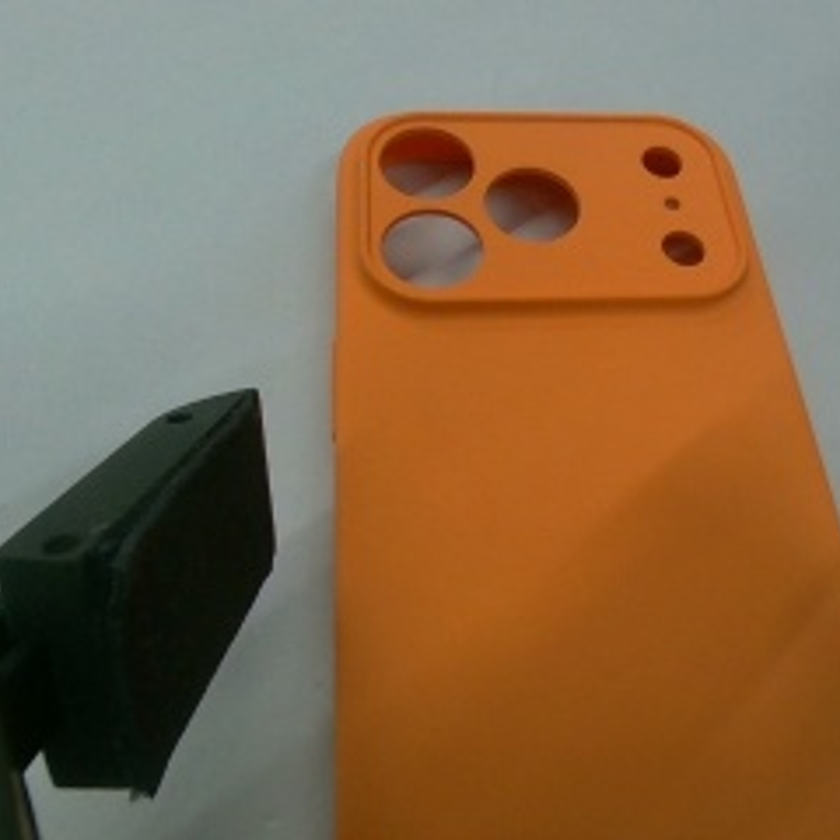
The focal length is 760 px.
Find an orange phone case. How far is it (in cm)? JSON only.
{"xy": [610, 680], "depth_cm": 10.0}
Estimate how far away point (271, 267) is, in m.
0.139
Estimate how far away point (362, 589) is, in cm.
10.2
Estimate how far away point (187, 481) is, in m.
0.075
